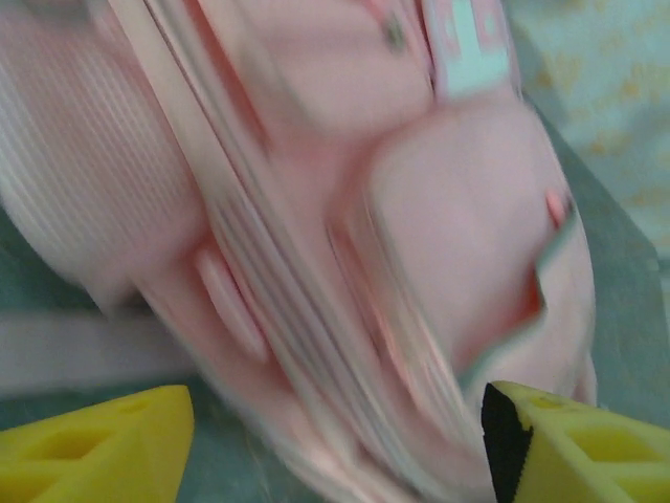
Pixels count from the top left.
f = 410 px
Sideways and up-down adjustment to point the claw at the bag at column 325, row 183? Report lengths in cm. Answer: The lateral and vertical move bringing the gripper in line with the bag is 0.4cm left and 2.8cm up.
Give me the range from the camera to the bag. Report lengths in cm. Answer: From the lens, the bag is about 15.5cm away.
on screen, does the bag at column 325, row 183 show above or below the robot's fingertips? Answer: The bag at column 325, row 183 appears above the robot's fingertips in the camera image.
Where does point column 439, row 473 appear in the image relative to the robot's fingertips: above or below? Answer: In the image, point column 439, row 473 is below the robot's fingertips.
